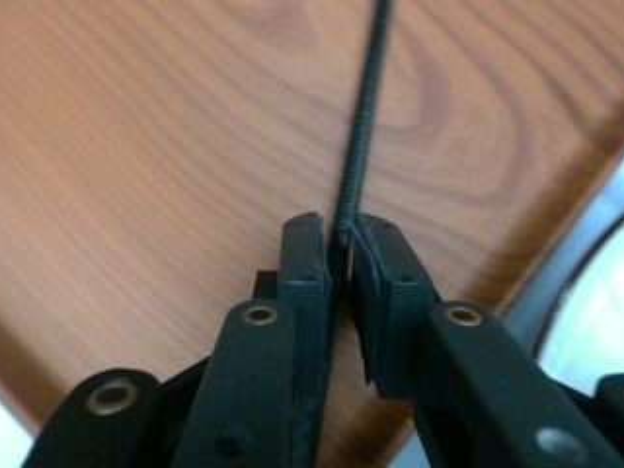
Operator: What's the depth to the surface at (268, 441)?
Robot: Measured from the camera, the surface at (268, 441) is 4.7 cm away.
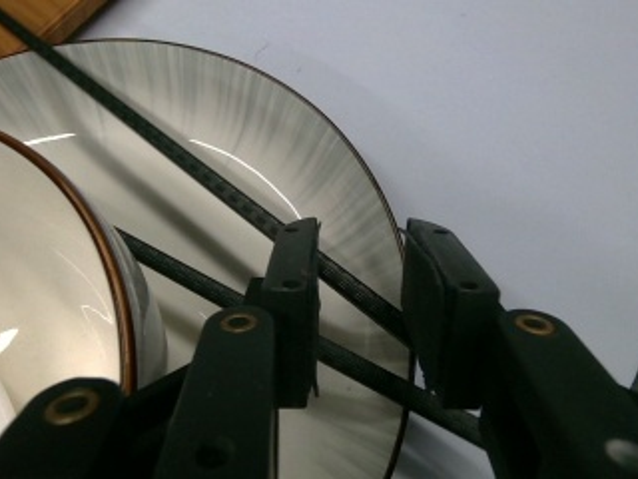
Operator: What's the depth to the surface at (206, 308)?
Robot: Measured from the camera, the surface at (206, 308) is 13.6 cm away.
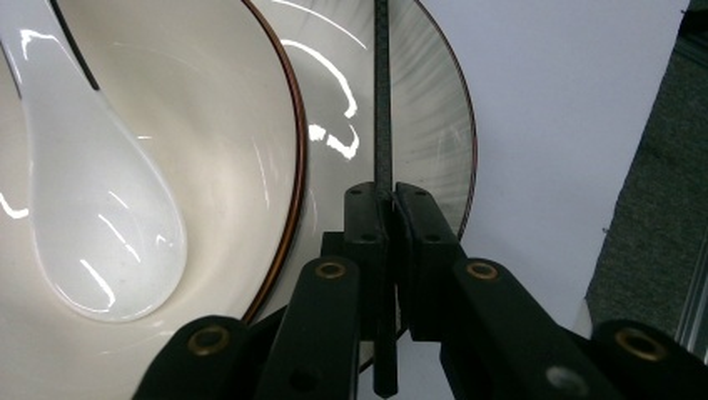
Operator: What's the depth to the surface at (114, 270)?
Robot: Measured from the camera, the surface at (114, 270) is 10.9 cm away.
